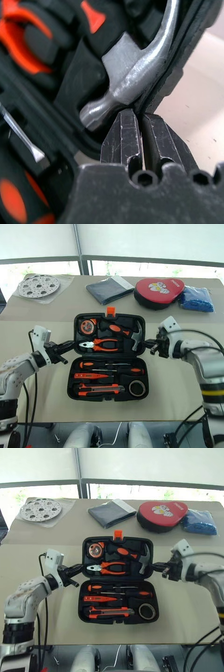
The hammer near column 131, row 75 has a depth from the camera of 100 millimetres.
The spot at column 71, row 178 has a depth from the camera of 133 millimetres.
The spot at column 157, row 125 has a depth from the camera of 81 millimetres.
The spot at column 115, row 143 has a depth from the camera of 72 millimetres.
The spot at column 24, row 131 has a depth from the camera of 153 millimetres.
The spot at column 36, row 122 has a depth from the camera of 153 millimetres.
